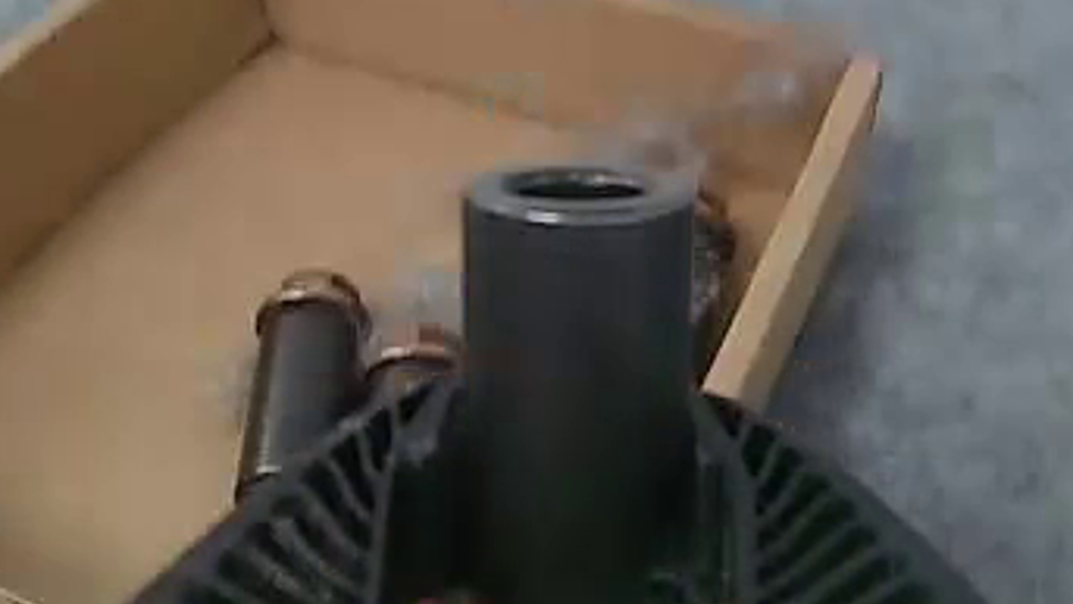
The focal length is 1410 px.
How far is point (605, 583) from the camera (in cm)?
11.5
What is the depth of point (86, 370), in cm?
26.0
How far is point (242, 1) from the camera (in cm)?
31.6
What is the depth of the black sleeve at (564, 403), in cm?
12.0
